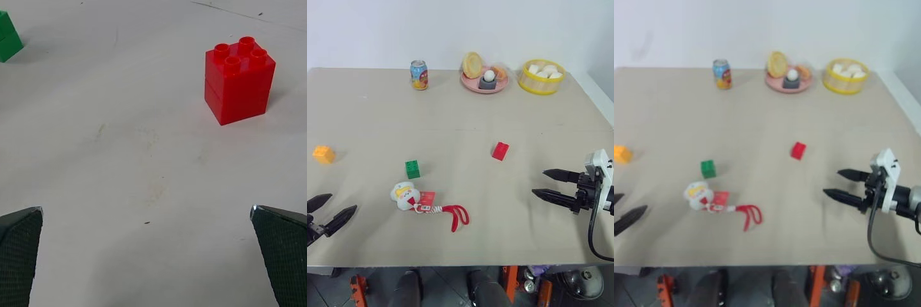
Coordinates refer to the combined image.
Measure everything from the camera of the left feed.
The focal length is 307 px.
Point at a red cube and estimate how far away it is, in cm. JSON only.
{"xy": [239, 79], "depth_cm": 16.9}
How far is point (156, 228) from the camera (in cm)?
15.2
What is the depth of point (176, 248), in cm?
14.2
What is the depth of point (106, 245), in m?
0.151
